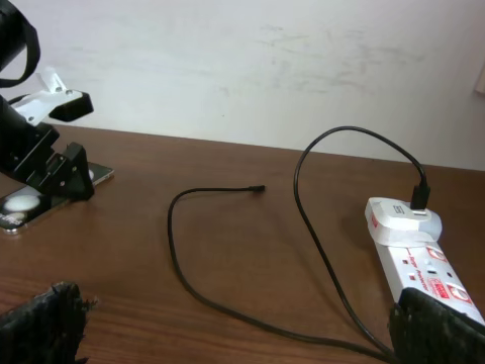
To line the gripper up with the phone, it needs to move 0.274 m to the left.
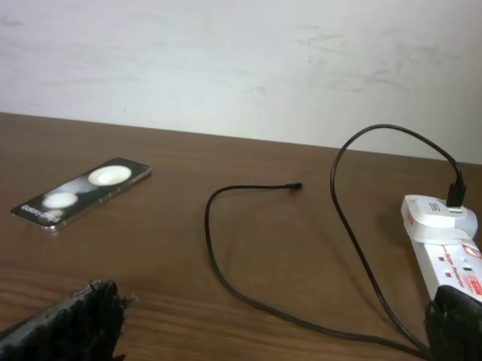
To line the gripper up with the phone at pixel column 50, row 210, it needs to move 0.277 m to the left.
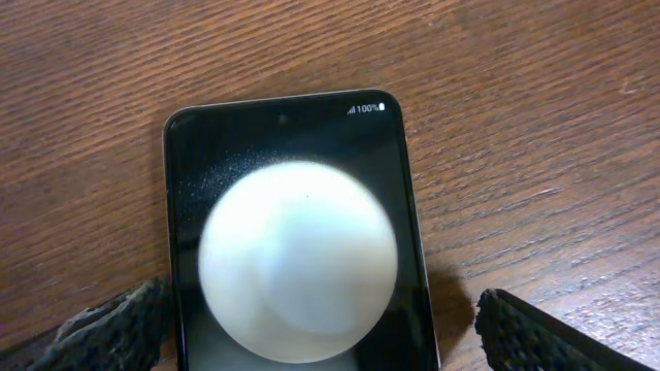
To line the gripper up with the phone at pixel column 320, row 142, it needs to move 0.002 m to the left.
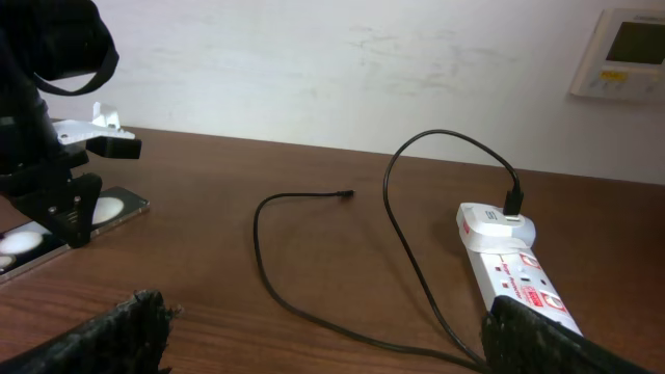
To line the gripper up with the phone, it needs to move 0.304 m to the left.
